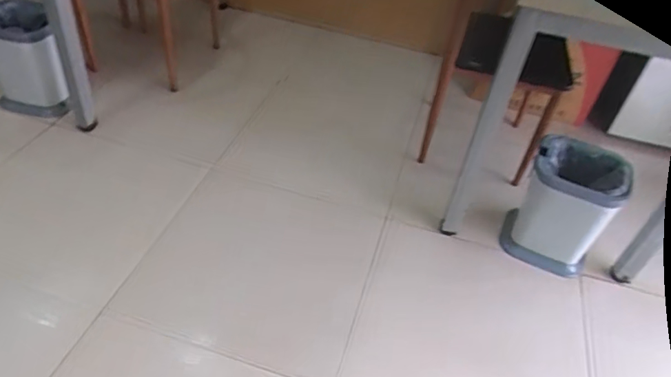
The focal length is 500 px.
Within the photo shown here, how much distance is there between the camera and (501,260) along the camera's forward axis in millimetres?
1487

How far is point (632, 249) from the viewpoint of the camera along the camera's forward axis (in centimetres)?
143.5

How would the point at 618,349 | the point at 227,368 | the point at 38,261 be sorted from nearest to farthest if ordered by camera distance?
the point at 227,368 → the point at 618,349 → the point at 38,261

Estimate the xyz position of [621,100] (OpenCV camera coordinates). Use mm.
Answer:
(1088, -335, 1923)

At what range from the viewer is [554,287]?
1.46m

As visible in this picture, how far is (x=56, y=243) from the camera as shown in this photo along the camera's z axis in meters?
1.82

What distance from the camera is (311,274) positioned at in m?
1.59

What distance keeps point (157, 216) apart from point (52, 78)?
0.53m

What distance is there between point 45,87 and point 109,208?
454mm

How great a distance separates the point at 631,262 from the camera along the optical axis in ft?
4.71

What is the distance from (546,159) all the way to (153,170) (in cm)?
118.0

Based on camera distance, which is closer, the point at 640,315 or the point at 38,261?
the point at 640,315

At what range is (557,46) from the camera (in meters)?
1.19

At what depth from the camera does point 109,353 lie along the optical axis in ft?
3.62

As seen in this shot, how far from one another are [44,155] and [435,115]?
4.418ft

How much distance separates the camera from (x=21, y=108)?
1.64 metres

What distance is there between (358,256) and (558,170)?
636 millimetres

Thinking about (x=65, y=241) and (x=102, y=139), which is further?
(x=65, y=241)

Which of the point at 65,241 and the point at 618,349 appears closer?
the point at 618,349

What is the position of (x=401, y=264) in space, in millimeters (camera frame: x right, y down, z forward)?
(199, 230, 1525)

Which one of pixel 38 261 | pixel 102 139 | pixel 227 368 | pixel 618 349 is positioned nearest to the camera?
pixel 227 368

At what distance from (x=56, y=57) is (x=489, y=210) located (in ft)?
4.43

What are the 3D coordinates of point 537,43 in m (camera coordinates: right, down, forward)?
(0.448, -0.322, 1.122)
